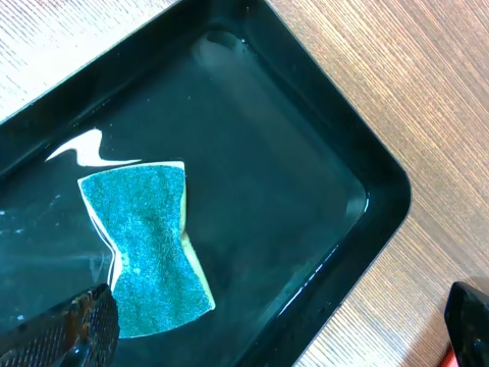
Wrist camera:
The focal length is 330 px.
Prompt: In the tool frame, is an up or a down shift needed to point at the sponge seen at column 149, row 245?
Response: down

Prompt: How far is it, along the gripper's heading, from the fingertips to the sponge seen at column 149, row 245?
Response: 68 mm

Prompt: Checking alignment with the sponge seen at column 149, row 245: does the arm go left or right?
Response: left

